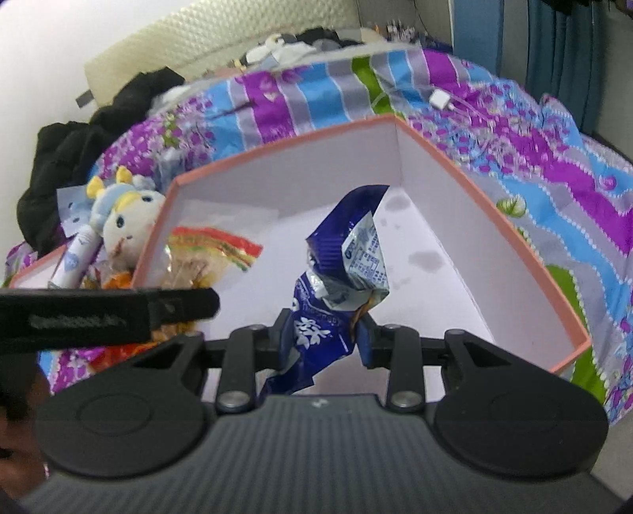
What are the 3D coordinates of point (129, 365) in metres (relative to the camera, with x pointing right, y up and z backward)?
(-0.052, -0.033, -0.062)

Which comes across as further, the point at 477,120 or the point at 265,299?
the point at 477,120

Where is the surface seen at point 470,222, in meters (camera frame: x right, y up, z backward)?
(0.131, 0.019, -0.234)

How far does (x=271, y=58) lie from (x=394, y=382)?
135.3 centimetres

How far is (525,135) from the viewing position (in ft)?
1.44

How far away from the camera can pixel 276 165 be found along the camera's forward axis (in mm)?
367

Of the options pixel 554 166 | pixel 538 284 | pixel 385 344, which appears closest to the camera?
pixel 385 344

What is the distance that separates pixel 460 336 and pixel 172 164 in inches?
22.61

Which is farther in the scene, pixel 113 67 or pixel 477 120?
pixel 113 67

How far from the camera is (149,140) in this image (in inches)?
21.80

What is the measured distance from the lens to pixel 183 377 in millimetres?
62

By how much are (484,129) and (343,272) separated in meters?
0.52

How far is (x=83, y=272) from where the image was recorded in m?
0.44

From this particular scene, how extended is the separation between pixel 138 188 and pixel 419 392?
0.54 meters

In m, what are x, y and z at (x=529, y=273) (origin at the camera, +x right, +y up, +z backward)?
(0.138, -0.020, -0.158)

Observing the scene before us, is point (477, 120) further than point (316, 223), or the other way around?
point (477, 120)

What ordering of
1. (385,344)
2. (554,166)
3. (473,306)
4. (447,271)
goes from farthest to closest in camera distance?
1. (554,166)
2. (447,271)
3. (473,306)
4. (385,344)

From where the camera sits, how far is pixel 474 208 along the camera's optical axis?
0.22 metres

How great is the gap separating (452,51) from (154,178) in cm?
173.9

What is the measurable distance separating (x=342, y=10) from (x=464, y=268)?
1.88m

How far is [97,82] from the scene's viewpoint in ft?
4.22

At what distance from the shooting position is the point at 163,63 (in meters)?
1.38

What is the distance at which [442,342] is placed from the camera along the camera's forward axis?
87mm
